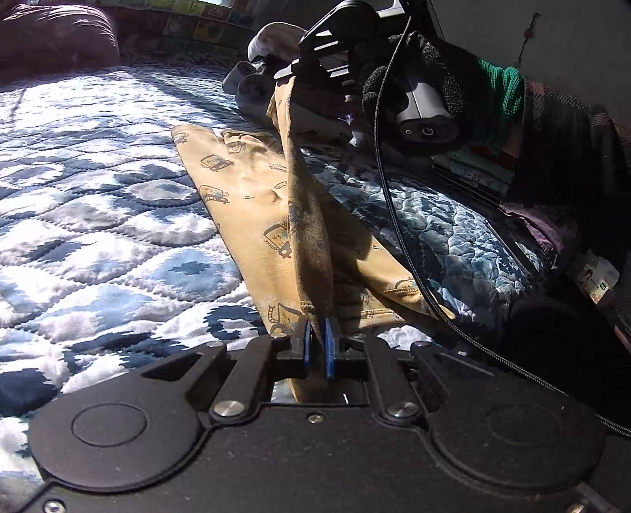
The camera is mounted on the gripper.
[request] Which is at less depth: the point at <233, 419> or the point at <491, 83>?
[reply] The point at <233, 419> is closer.
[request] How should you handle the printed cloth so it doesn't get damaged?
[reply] Keep a gentle grip on it and move it slowly, without pulling it hard against whatever holds its other end.
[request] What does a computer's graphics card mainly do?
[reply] It processes and produces the images shown on the screen.
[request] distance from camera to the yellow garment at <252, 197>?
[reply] The camera is 24.5 cm from the yellow garment at <252, 197>.
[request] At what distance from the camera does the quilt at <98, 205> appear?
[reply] It's about 16.5 cm away.
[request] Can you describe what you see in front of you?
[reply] My gripper is holding part of a yellowish garment printed with small vehicles, above a bed with a blue and white quilted cover. Across from me, a person in dark gloves is holding another device near the far end of the garment. Bright sunlight falls across the left side of the bed.
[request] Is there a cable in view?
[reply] Yes, a dark one.
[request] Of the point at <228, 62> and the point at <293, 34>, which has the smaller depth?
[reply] Pretty sure it's the point at <293, 34>.
